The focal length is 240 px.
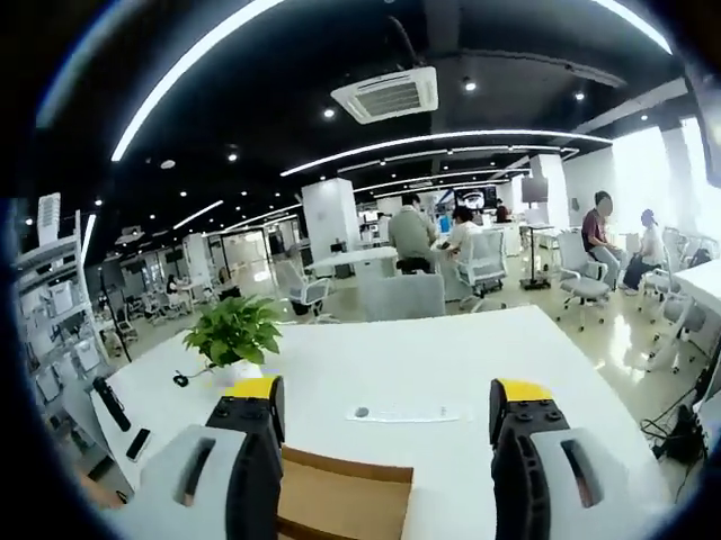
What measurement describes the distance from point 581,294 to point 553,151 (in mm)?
4309

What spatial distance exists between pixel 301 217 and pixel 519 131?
515.7 centimetres

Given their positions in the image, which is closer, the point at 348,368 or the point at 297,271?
the point at 348,368

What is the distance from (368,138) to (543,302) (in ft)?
11.85

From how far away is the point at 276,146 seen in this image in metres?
2.99

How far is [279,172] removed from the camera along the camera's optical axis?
405.0 centimetres

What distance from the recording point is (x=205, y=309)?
63.4 centimetres

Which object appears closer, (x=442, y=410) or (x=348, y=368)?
(x=442, y=410)

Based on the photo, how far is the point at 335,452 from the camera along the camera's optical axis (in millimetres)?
429

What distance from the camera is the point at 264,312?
73.0cm

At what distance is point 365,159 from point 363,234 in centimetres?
175.7

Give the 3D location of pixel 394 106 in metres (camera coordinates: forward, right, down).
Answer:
(2.084, 0.180, -1.832)

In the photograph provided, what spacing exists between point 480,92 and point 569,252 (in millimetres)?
2260

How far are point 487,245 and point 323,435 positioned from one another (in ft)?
7.63

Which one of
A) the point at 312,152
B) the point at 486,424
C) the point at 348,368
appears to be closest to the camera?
the point at 486,424

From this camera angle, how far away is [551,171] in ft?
13.33

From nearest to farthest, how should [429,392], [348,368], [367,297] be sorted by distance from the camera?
[429,392] → [348,368] → [367,297]

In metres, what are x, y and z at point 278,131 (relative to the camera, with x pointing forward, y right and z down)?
(2.558, -1.334, -1.951)

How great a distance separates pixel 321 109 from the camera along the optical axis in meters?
2.32

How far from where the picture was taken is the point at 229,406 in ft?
0.24

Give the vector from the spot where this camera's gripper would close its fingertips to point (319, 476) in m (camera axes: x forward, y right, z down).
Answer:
(0.195, -0.124, 0.329)

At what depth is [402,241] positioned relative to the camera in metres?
2.70

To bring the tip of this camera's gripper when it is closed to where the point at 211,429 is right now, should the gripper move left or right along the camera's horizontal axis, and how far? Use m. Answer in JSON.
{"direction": "left", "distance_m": 0.071}

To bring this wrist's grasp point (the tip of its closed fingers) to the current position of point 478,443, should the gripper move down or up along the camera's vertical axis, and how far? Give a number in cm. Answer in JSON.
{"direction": "down", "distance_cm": 31.0}

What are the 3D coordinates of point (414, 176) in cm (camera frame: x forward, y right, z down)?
(528.1, 85.7, -238.7)

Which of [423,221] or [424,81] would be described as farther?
[423,221]

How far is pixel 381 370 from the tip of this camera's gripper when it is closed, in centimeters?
66.8
